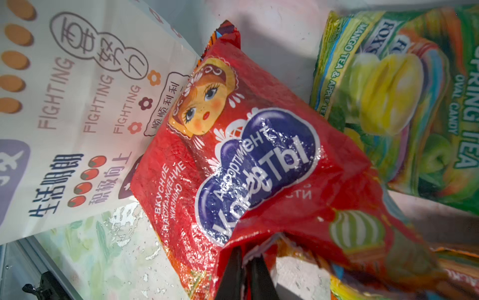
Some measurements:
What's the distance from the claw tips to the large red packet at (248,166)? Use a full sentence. From the end effector fingertips to the large red packet at (248,166) it is 4.7 cm.
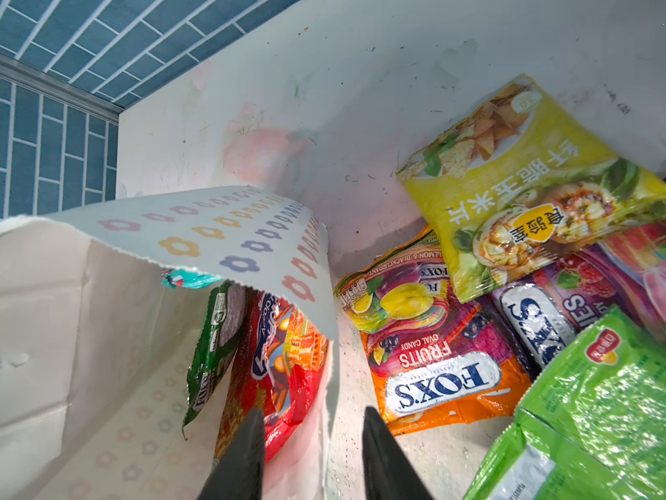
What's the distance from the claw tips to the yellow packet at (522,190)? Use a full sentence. From the end effector fingertips to the yellow packet at (522,190) it is 22.1 cm.
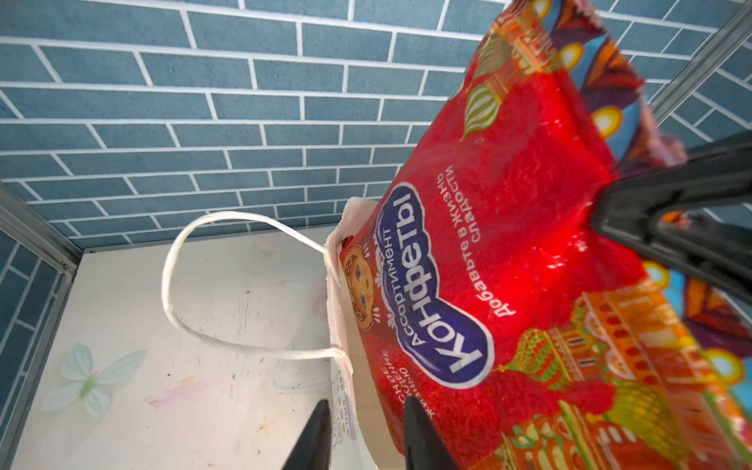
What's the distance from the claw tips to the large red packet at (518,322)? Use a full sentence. From the end effector fingertips to the large red packet at (518,322) it is 7.1 cm.
